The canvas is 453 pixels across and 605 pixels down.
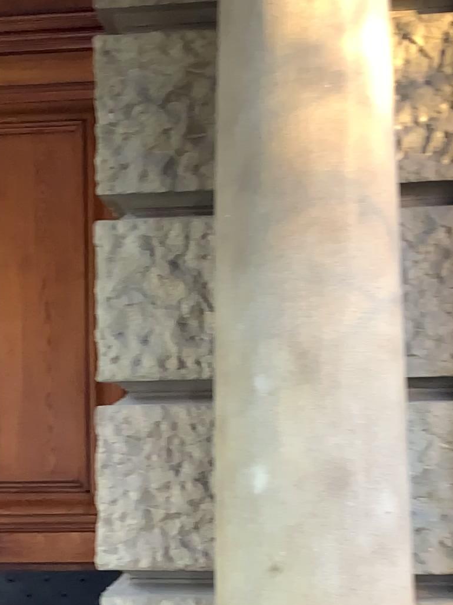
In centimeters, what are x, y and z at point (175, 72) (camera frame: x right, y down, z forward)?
(-14, -63, 262)

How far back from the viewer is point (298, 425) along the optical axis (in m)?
1.82

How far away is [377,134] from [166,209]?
0.78 metres

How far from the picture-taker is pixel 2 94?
173 inches

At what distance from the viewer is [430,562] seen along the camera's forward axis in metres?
2.41

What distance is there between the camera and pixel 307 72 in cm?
192

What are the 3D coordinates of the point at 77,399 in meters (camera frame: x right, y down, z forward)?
(-0.67, 0.44, 4.18)

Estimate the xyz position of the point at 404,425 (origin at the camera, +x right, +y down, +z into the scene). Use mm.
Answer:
(461, 320, 2437)

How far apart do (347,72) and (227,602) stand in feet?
3.59

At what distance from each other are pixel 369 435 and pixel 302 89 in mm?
698

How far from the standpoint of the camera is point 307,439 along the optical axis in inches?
71.5

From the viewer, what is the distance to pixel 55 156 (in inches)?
170

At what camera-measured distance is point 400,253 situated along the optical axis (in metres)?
2.50

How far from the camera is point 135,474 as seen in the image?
2.48 metres

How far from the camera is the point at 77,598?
4.02 m
